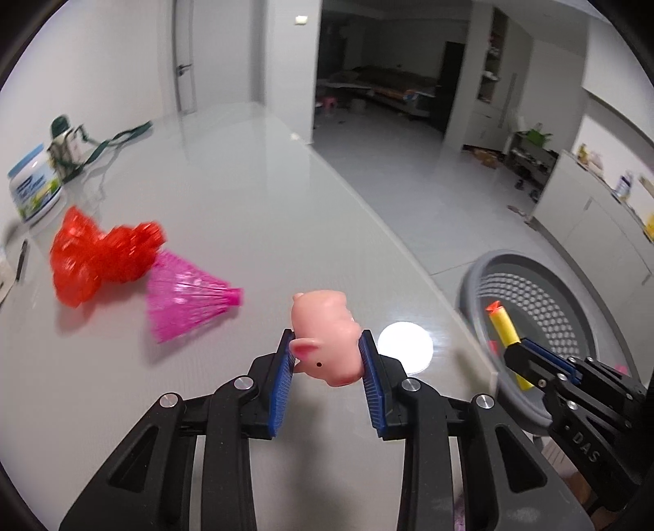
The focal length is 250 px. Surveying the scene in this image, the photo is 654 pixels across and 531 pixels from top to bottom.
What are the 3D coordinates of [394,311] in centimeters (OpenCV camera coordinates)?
(5.4, 3.0, 19.5)

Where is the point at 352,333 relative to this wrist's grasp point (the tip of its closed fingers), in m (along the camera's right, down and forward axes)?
(0.011, -0.010, -0.028)

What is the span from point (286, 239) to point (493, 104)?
3842 mm

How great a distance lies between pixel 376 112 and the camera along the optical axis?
3735mm

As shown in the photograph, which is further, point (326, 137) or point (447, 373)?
point (326, 137)

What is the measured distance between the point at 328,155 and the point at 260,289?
2.265 m

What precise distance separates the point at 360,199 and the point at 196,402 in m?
0.282

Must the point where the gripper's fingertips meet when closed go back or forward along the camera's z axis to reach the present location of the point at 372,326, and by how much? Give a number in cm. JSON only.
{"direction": "forward", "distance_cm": 5.4}

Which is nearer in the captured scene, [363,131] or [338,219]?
[338,219]

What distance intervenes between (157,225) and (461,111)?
365.5cm

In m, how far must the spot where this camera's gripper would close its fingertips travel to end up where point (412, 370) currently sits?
0.076

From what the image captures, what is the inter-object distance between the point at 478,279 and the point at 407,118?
4.621 metres

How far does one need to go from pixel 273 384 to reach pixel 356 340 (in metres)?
0.040

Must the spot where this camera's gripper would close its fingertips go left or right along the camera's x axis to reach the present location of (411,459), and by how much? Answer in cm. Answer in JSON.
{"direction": "right", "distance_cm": 2.2}

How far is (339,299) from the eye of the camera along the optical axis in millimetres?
115

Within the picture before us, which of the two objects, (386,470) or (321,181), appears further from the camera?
(321,181)

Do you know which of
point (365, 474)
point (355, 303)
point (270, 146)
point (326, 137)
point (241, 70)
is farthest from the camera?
point (326, 137)

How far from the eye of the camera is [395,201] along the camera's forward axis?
66.59 inches

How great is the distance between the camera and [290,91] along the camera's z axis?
1.705 metres

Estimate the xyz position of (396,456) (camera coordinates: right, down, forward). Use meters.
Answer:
(0.043, 0.114, 0.121)

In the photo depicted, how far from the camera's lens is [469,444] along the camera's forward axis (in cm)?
5.4

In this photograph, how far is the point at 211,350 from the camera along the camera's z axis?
16.0 centimetres

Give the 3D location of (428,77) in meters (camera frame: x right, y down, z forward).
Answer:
(1.893, -3.653, 3.313)

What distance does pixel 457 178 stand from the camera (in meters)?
2.152

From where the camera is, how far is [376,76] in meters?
4.448

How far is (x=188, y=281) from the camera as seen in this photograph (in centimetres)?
15.6

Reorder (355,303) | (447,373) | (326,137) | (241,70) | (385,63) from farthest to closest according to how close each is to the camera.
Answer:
(385,63) → (326,137) → (241,70) → (355,303) → (447,373)
